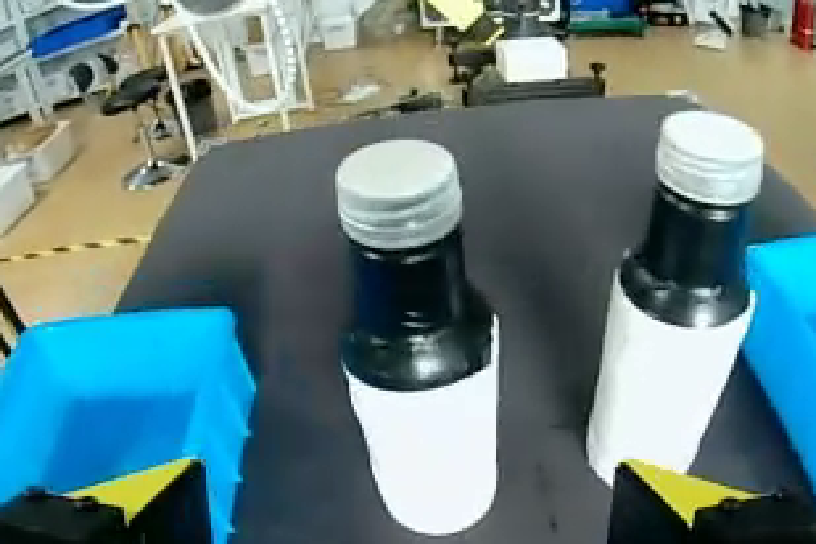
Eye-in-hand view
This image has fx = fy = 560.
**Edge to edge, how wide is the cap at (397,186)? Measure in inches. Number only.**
1.5

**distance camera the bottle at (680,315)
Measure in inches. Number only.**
8.0

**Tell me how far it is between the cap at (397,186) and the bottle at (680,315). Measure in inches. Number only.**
4.8

